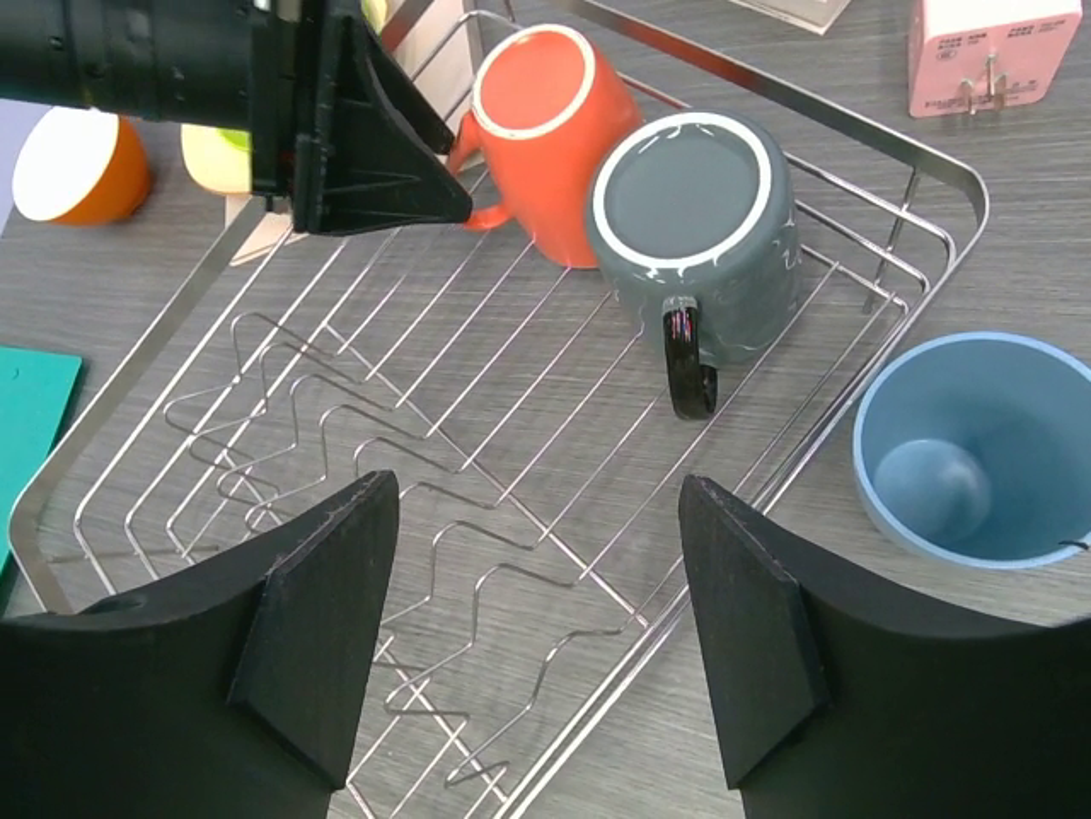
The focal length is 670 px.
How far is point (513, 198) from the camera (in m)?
0.32
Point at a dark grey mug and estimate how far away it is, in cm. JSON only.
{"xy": [691, 203], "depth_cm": 26.2}
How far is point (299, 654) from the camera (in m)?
0.09
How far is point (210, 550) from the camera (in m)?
0.45
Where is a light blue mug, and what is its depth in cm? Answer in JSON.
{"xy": [972, 435], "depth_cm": 29.2}
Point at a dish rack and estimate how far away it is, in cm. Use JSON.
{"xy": [437, 357], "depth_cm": 42.0}
